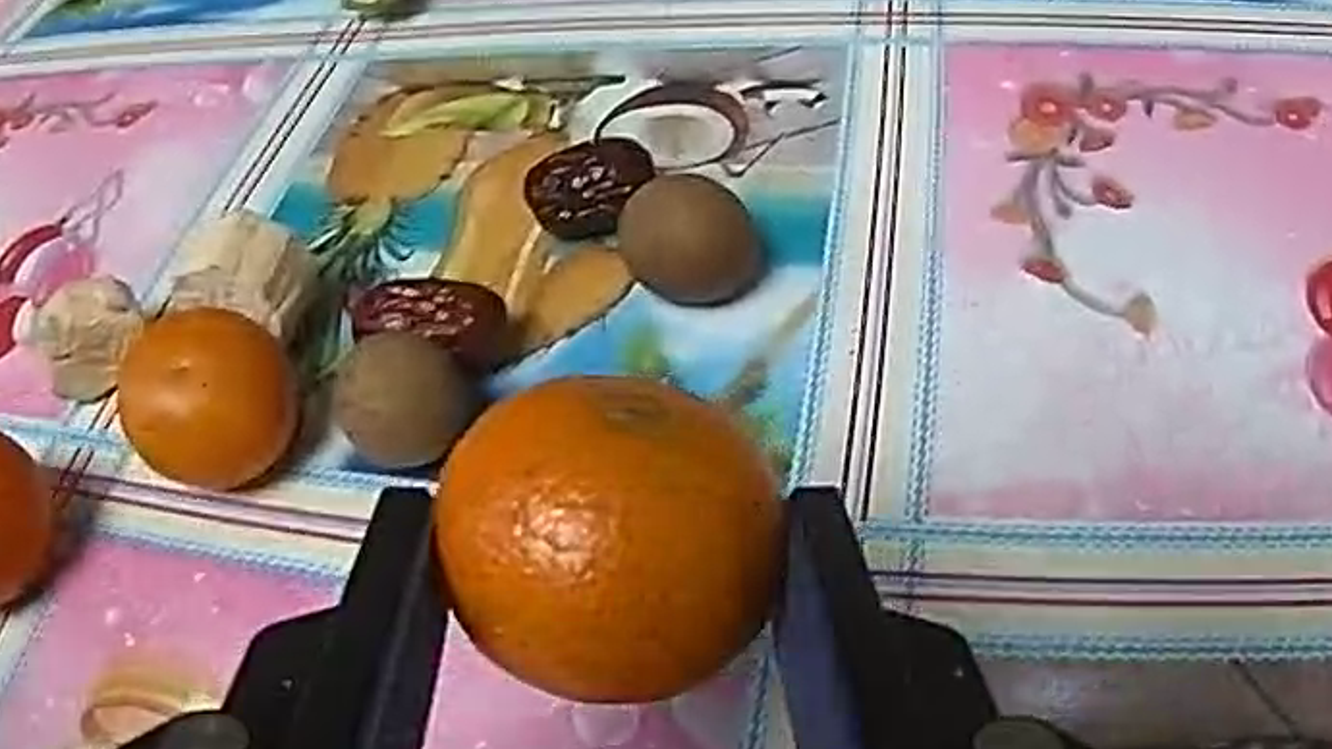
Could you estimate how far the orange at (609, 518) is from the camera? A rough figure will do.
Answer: Approximately 10 cm.
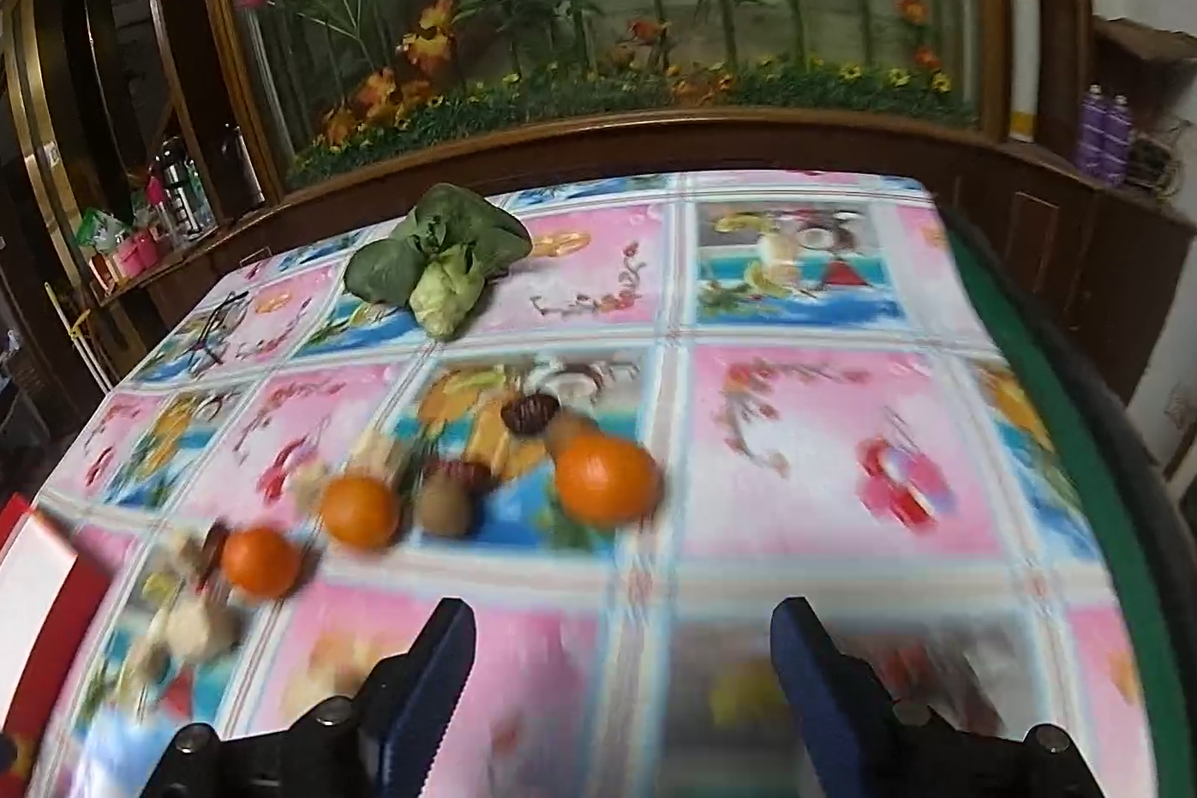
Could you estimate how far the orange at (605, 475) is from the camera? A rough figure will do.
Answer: Approximately 16 cm.
